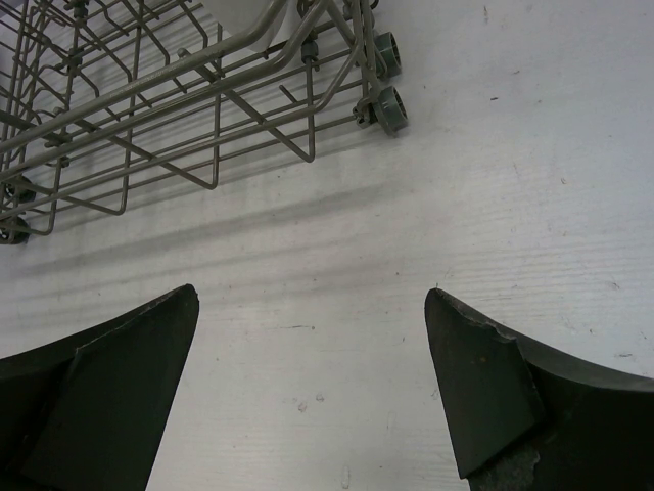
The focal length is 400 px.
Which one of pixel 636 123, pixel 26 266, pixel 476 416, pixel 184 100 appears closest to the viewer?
pixel 476 416

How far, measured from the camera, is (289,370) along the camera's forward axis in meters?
0.292

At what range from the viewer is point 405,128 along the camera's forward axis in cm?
29.4

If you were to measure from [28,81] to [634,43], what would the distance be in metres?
0.689

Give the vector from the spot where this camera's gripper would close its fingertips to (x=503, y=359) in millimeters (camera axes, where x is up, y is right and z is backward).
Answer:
(-7, 45, 62)

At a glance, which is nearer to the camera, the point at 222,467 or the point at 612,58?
the point at 612,58

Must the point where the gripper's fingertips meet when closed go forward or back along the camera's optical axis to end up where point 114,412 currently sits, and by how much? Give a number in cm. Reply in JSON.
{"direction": "back", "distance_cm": 5.8}

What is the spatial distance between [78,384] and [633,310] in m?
0.250

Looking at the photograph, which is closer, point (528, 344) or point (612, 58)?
point (528, 344)

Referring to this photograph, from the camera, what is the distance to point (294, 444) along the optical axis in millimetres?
278

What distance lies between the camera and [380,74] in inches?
11.54

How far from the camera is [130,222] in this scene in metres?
0.407

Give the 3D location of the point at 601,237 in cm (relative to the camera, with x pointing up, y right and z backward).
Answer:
(0.8, 15.5, -22.4)

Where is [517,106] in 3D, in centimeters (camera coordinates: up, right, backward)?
(9.5, 12.5, -26.1)

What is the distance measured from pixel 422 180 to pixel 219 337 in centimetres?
20.1

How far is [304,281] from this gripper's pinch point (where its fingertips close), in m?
0.154

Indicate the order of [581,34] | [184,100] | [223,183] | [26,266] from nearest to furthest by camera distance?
[184,100], [581,34], [223,183], [26,266]

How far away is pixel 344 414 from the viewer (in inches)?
10.54

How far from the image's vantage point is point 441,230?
0.872 ft

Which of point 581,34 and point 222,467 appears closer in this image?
point 581,34

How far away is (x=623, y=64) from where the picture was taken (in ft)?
0.783

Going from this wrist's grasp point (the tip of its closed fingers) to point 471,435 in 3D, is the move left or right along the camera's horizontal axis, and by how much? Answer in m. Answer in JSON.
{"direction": "right", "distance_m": 0.044}

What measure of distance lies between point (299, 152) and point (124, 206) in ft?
0.752

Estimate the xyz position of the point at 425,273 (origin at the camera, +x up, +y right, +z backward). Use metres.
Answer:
(-0.015, 0.065, -0.264)

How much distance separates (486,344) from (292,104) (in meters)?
0.263

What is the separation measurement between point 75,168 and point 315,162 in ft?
1.073

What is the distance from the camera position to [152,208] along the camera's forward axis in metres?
0.397
